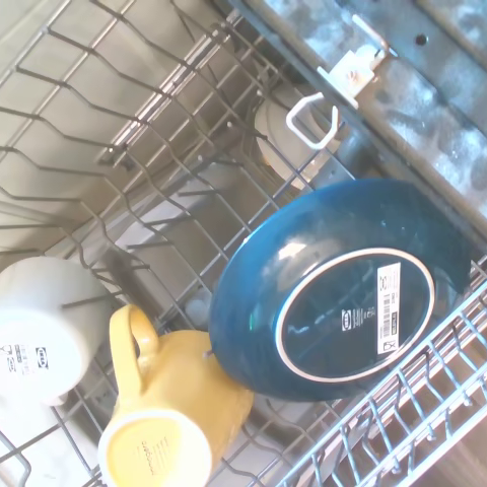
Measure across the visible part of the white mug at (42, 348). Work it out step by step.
Real size ~ 11.7 cm
Opposite edges: (33, 400), (60, 259)
Apparent size = sqrt((60 - 33)**2 + (400 - 259)**2) = 144 px
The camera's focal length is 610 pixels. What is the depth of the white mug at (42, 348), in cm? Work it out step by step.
Distance from the camera = focal length * real size / apparent size = 610 * 11.7 / 144 = 49.6 cm
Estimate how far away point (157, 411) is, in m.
0.418
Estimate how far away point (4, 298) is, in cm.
47.4
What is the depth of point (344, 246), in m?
0.372
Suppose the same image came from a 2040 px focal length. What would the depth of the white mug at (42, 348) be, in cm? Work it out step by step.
Distance from the camera = focal length * real size / apparent size = 2040 * 11.7 / 144 = 165.8 cm
